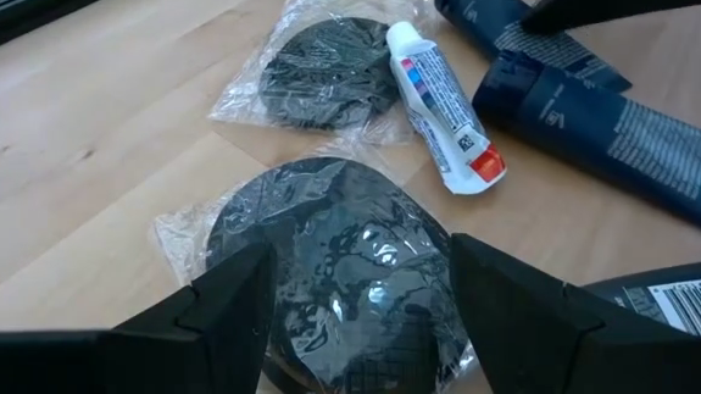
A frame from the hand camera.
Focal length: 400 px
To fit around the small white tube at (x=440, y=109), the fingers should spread 2.4 cm.
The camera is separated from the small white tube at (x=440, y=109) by 15.2 cm.
